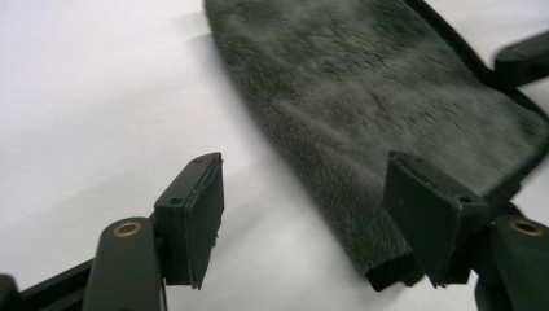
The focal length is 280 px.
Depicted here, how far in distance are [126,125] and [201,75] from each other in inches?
2.17

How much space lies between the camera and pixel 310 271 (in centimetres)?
13.4

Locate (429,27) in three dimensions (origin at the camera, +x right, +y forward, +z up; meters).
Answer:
(0.119, 0.213, 0.097)

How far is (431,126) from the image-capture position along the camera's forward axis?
0.583 ft

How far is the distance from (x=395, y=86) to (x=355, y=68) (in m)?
0.029

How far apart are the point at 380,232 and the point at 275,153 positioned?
0.227 feet

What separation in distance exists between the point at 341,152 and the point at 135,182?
0.108 m

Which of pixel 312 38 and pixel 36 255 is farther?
pixel 312 38

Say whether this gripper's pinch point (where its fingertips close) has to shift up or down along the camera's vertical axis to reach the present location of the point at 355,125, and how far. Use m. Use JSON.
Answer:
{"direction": "up", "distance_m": 0.025}

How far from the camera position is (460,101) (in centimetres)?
19.1

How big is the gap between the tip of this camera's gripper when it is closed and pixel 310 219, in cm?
4.2

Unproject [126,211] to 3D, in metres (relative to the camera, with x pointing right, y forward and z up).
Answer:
(-0.068, 0.129, -0.026)

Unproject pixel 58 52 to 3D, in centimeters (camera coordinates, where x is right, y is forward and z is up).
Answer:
(-12.5, 16.2, 6.0)

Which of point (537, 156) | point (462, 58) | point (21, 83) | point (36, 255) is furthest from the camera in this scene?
point (462, 58)

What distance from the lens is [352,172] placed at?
5.65 inches

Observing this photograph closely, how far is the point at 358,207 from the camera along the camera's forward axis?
0.134m

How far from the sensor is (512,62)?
0.558 feet

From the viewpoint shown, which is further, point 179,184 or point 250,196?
point 250,196

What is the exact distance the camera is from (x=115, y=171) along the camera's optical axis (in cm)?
13.6

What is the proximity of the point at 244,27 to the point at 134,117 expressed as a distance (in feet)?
0.304

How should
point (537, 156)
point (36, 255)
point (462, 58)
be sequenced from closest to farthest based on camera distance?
point (36, 255), point (537, 156), point (462, 58)

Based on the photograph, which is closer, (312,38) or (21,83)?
(21,83)

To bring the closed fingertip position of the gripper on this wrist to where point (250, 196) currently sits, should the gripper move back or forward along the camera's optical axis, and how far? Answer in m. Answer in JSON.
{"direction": "forward", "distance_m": 0.033}

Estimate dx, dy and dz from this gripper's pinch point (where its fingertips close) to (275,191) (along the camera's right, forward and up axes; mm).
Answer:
(-10, 38, -13)

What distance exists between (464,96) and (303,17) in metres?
0.125

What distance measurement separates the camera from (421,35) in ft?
0.690

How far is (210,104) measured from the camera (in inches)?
6.63
